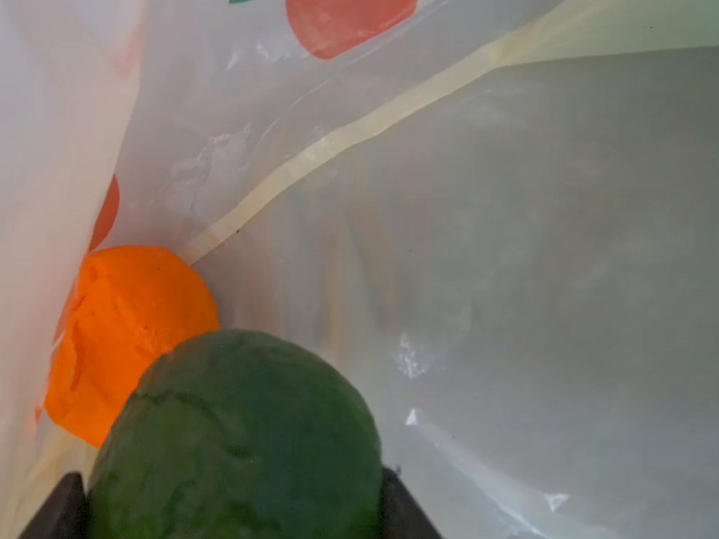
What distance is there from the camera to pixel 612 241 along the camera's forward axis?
17.9 centimetres

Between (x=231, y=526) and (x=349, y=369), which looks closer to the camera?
(x=231, y=526)

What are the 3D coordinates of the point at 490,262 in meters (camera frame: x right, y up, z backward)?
(0.041, 0.003, -0.184)

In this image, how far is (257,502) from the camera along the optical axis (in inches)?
2.82

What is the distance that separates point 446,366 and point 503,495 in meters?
0.041

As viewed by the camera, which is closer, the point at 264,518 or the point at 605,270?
the point at 264,518

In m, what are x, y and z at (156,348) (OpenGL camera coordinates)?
(-0.066, -0.024, -0.152)

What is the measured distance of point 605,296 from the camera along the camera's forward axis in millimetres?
179

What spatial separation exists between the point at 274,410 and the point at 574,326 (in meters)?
0.129

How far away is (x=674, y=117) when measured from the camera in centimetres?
17.5

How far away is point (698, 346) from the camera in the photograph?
6.93 inches

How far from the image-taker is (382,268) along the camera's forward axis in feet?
0.625

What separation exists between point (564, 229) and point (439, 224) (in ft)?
0.123

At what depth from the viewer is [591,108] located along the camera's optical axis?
7.02 inches

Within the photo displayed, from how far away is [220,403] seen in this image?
0.076 m

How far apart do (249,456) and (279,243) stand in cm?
13.0

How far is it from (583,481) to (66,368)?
16.7cm

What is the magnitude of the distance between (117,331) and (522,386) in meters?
0.133

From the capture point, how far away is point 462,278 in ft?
0.611

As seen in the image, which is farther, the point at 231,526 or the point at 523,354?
the point at 523,354

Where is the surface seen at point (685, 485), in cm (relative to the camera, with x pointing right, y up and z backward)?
(8.8, -5.6, -17.8)
